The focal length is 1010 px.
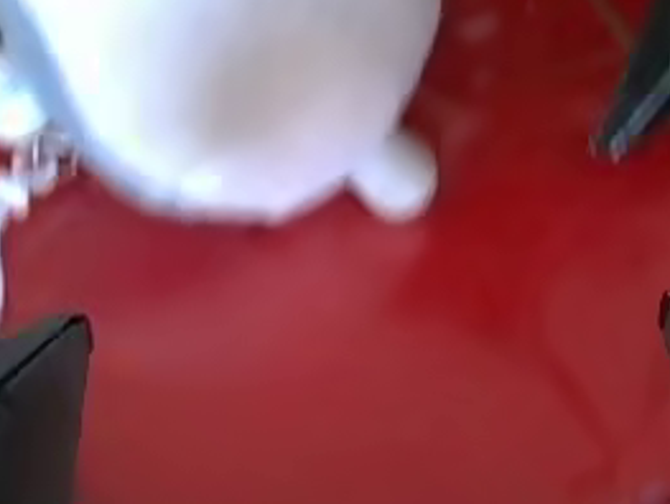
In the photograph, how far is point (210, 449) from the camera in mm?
184

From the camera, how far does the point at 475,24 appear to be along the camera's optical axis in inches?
9.19

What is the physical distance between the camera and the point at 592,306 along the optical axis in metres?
0.20

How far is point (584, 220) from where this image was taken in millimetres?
207

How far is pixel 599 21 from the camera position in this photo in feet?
0.77

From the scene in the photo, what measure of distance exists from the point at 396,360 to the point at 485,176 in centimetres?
4.6

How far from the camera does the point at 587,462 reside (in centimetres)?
18.2

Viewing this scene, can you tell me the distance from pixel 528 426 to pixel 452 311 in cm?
2.7

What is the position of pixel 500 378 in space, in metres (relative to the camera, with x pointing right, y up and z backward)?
(0.031, -0.024, -0.191)

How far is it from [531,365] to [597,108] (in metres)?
0.06

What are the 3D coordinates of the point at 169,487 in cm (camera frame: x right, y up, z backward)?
(-3.0, -4.3, -18.0)

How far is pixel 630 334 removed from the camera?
194mm

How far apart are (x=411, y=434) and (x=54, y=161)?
0.301 feet

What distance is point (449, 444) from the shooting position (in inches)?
7.27

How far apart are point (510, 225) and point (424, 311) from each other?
0.03 m

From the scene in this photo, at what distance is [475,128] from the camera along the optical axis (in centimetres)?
21.9

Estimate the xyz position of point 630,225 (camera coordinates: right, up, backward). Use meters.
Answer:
(0.060, 0.005, -0.207)
